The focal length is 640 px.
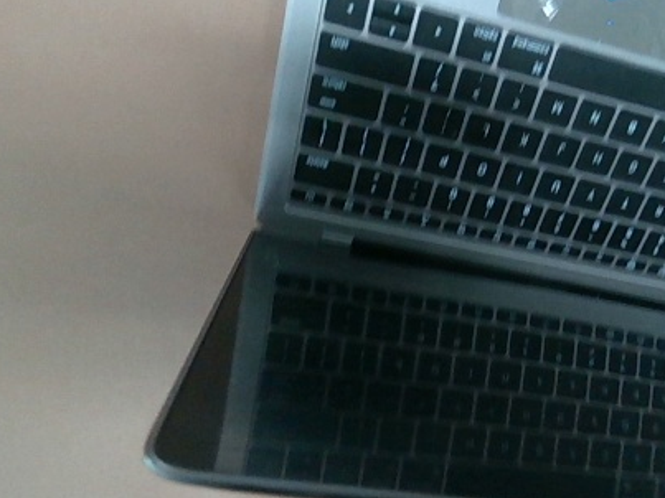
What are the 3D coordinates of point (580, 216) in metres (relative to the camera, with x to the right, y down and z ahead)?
(0.123, -0.016, 0.305)

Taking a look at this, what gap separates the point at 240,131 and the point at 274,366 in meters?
0.126

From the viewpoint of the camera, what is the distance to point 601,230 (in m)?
0.307

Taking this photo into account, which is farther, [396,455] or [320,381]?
[320,381]

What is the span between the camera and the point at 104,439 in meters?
0.395

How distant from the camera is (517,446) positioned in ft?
0.661

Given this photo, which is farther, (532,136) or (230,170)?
(230,170)

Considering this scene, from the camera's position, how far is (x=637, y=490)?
189mm

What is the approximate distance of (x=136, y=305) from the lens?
34.6 centimetres

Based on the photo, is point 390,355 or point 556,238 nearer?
point 390,355

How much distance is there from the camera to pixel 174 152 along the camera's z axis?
30.3 centimetres

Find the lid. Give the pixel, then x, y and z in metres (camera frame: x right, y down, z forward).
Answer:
(504, 404), at (0.062, 0.056, 0.223)

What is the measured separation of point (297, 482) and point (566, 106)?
0.661ft

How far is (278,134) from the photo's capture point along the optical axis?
0.291m

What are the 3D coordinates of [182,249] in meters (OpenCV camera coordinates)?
(-0.073, 0.001, 0.329)

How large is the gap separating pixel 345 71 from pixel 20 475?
32.1 centimetres

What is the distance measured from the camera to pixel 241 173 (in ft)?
1.006

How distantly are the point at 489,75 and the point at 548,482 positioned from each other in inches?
6.67
